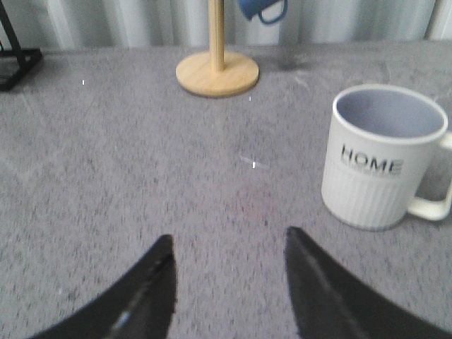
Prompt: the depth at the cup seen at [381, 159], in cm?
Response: 25.7 cm.

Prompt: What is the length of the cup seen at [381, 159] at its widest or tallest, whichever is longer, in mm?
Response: 125 mm.

